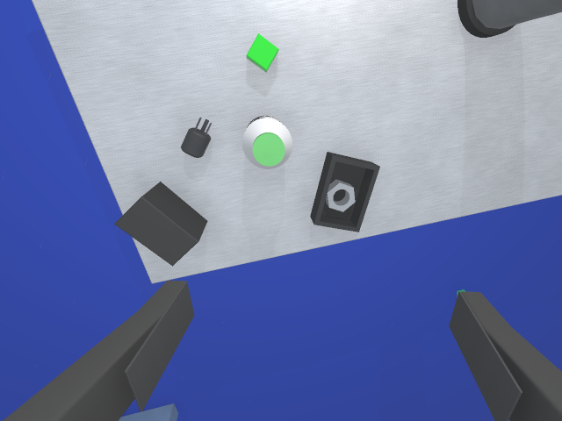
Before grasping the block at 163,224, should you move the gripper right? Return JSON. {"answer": false}
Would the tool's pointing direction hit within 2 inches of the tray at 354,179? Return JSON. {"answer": false}
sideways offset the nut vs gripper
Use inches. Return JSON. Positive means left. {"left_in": -1.3}
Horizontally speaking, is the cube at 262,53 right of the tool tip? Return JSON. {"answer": false}
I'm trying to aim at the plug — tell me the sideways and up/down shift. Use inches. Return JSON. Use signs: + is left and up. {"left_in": 5.9, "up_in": 0.2}
